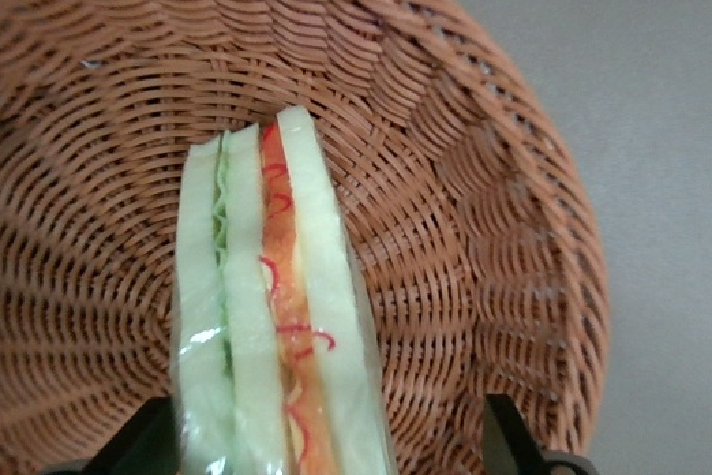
[request] Would the jaws have to travel up or down in the wrist-cam image to be aimed directly at the sandwich located at 283,355?
[reply] up
[request] Sideways distance, fingertips to the sandwich located at 283,355? (Unit: centimeters) Leave out the unit. Use signs: + is right.
[reply] -1.9
[request] Can you tell how far the sandwich located at 283,355 is from the camera? (Unit: centimeters) Leave out the unit.
[reply] 13.8
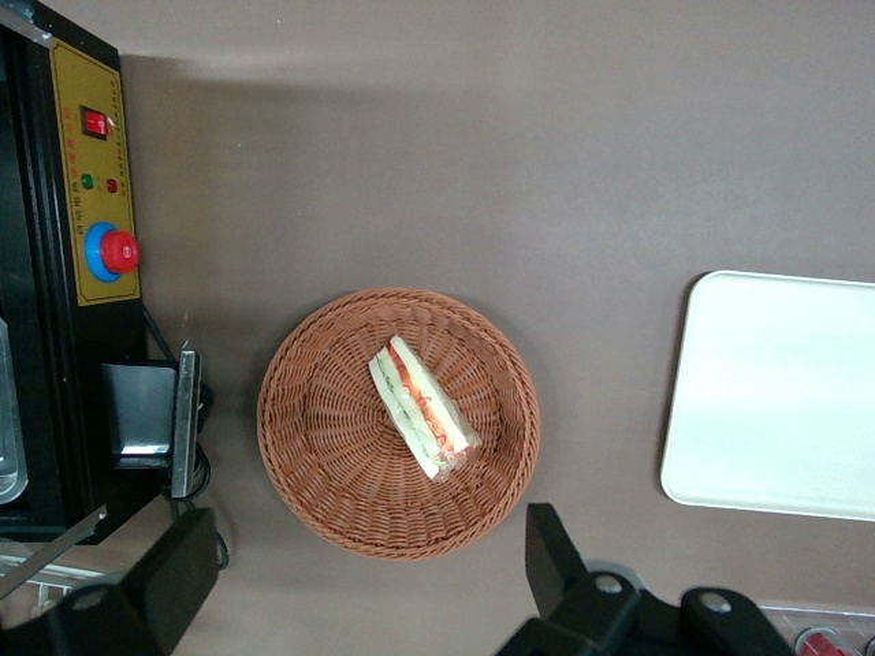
[request] Can you tell how far the sandwich located at 423,407 is from the camera? (Unit: centimeters) Leave out the unit.
[reply] 50.0
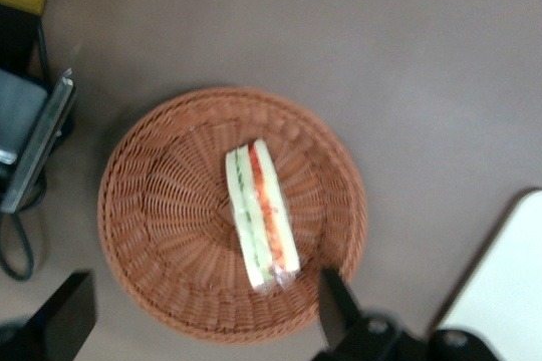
[request] Can you tell how far the sandwich located at 261,212 is from the camera? (Unit: centimeters) Leave out the unit.
[reply] 38.1
